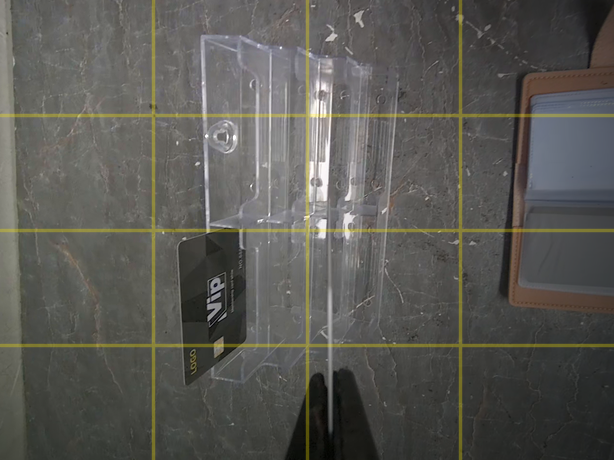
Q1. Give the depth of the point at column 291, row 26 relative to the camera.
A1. From the lens, the point at column 291, row 26 is about 25.3 centimetres away.

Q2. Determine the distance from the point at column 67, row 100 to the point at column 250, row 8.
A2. In the real scene, the point at column 67, row 100 and the point at column 250, row 8 are separated by 21.5 centimetres, point to point.

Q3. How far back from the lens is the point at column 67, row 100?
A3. The point at column 67, row 100 is at a depth of 33.9 centimetres.

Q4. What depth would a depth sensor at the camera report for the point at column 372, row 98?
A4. The range from the camera to the point at column 372, row 98 is 24.5 centimetres.

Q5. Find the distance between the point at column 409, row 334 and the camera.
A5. The camera depth at the point at column 409, row 334 is 28.3 centimetres.

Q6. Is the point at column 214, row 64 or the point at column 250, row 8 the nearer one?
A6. Comparing the point at column 214, row 64 and the point at column 250, row 8, the smaller distance from the camera belongs to the point at column 214, row 64.

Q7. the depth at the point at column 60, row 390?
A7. The z-distance from the camera to the point at column 60, row 390 is 44.8 centimetres.

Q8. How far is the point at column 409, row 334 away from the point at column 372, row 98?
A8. The direct distance between the point at column 409, row 334 and the point at column 372, row 98 works out to 19.0 centimetres.

